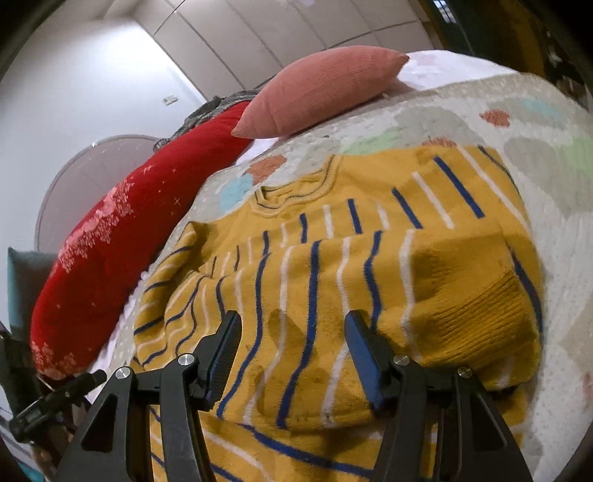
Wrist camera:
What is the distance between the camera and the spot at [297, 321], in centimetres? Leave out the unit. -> 12.3
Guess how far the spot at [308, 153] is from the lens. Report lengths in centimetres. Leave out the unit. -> 34.0
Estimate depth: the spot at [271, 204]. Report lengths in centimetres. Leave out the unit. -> 27.5
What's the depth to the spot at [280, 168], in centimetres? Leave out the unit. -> 36.8
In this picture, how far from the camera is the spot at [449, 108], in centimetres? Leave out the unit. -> 21.0
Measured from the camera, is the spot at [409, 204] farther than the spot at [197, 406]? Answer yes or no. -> Yes
